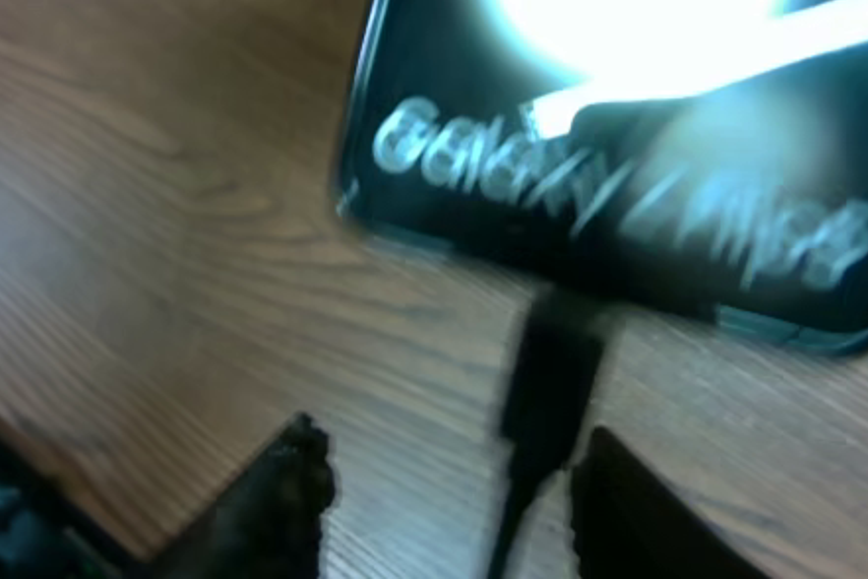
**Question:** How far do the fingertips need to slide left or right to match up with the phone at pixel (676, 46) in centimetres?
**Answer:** 2.4 cm right

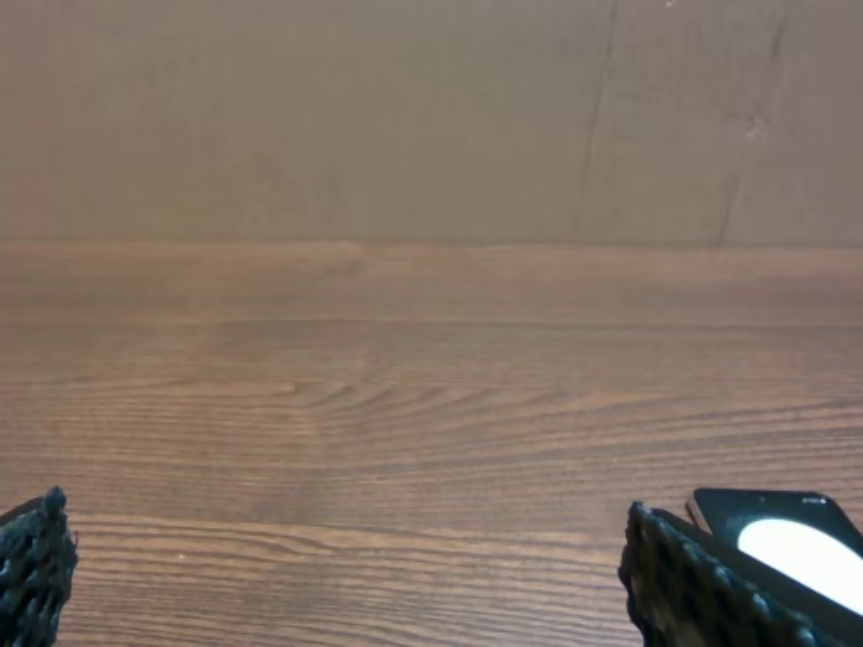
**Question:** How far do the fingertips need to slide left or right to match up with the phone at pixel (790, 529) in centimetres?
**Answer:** 21.8 cm right

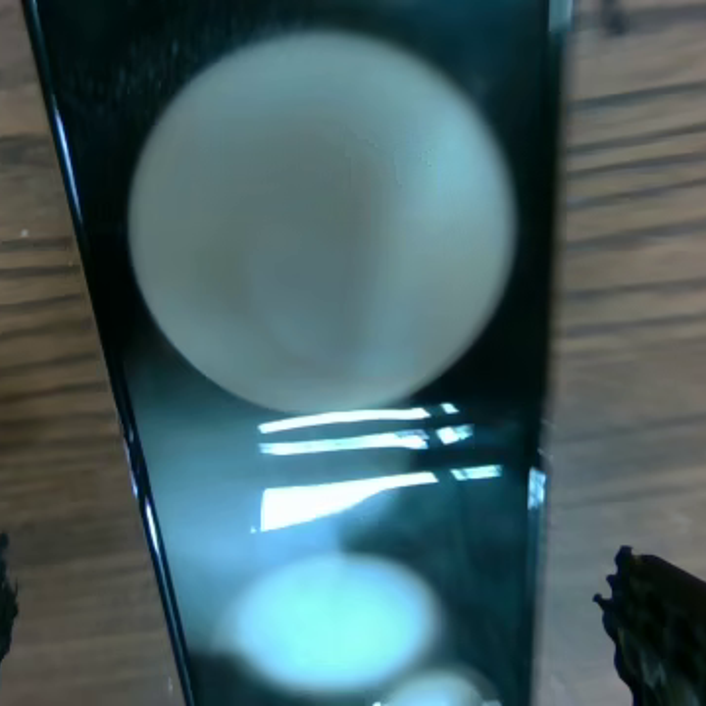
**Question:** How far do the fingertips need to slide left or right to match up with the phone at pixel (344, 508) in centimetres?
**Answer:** 0.6 cm right

